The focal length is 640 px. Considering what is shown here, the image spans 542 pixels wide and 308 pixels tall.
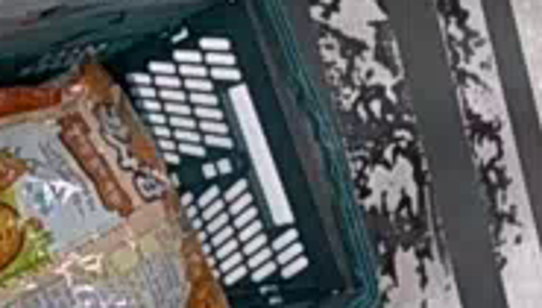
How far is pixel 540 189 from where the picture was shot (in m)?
2.684

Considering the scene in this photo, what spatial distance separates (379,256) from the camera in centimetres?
181.2

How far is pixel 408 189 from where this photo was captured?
77.80 inches

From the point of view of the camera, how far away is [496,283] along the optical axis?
88.85 inches

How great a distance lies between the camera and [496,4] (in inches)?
105.94

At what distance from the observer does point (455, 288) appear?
2.063 m

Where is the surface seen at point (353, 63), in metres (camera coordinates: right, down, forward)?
(0.250, -0.272, 1.893)

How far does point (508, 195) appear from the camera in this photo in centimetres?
246.2

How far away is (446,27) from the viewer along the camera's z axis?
2.339m

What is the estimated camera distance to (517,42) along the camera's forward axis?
279.4 centimetres
